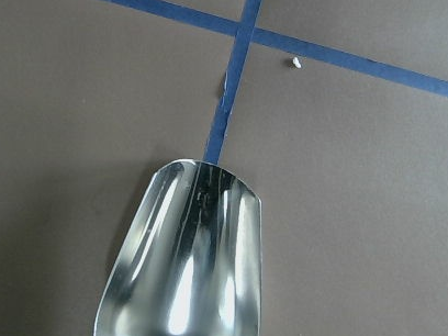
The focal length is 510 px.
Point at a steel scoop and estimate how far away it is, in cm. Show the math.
Position in the image: (179, 312)
Edges: (111, 272), (260, 272)
Apparent span = 260 - 111 = 149 px
Actual span ~ 9.3 cm
Depth = focal length * actual span / apparent span = 510 * 9.3 / 149 = 31.8 cm
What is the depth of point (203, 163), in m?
0.321
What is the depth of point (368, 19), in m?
0.336
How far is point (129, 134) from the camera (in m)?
0.326
